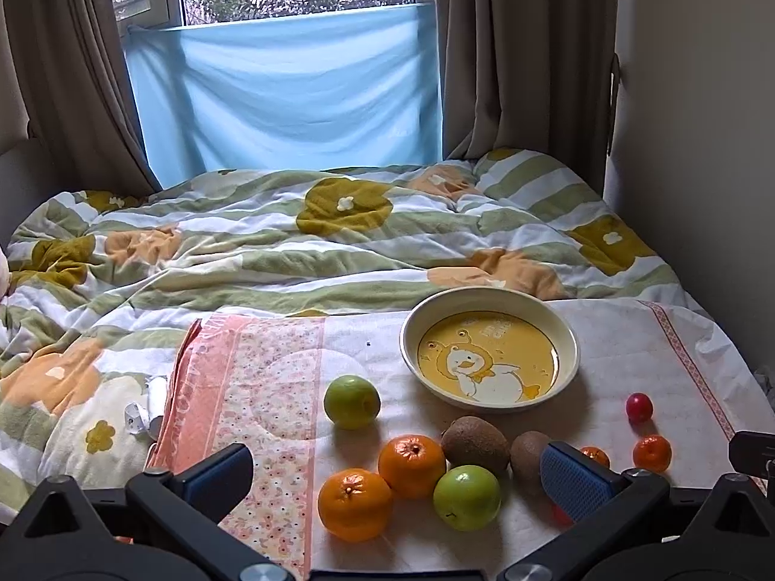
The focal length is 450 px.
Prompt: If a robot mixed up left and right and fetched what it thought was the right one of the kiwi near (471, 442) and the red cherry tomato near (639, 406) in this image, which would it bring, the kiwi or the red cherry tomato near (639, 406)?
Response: the kiwi

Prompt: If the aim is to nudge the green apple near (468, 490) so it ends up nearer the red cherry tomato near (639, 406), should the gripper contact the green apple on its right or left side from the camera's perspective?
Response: left

